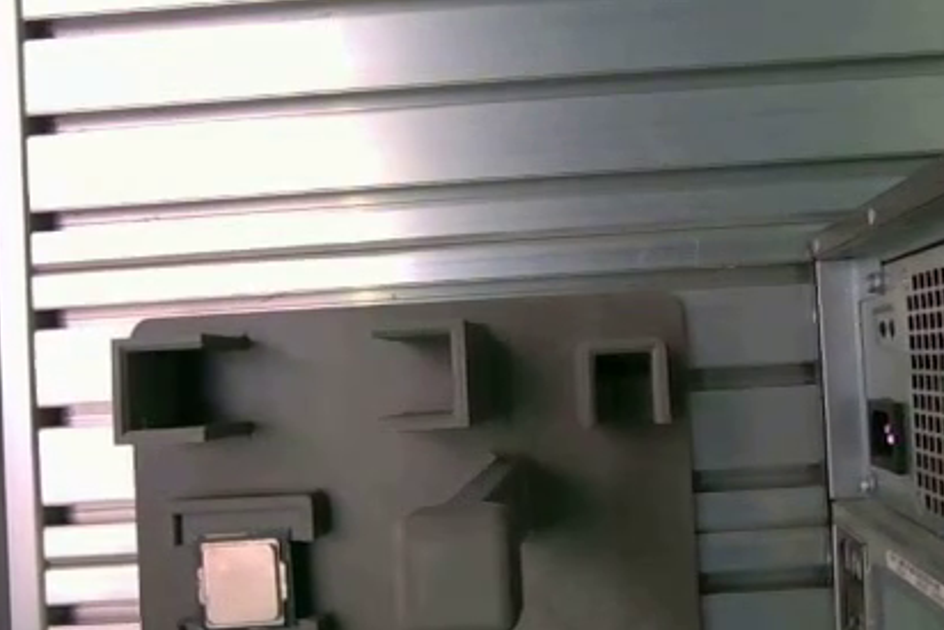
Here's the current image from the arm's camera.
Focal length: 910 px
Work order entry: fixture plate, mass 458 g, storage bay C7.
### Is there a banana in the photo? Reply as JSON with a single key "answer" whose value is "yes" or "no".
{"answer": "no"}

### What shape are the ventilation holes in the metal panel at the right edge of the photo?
The ventilation holes are roughly square.

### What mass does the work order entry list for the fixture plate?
The listed mass is 458 g.

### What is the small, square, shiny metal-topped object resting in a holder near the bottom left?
It is a computer processor (CPU).

### 6 centimetres wide hole, the cpu at pixel (241, 583) pass or not
(Y/N)
Y.

